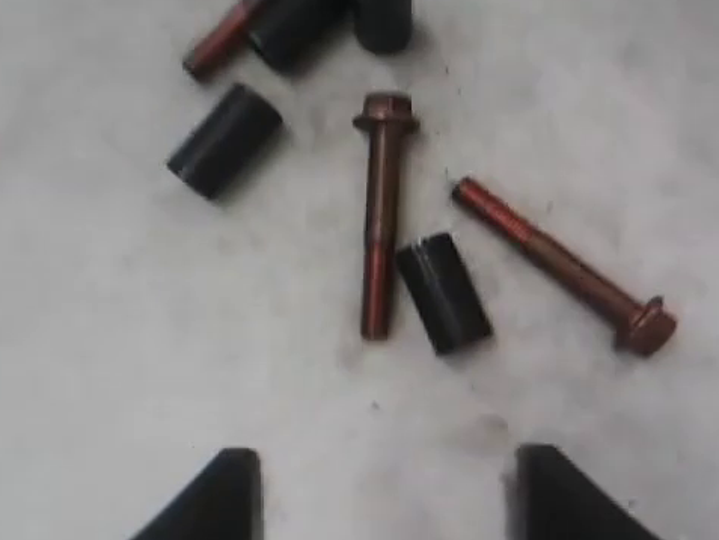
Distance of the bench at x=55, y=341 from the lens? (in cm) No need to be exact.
about 22 cm
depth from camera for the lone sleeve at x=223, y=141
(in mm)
about 212 mm
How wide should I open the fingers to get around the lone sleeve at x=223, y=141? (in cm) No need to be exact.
about 2 cm
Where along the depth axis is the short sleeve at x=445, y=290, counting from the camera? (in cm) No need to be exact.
about 21 cm
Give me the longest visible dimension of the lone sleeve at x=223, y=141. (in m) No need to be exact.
about 0.03 m
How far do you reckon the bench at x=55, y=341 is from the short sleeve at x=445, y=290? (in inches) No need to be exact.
about 5 in
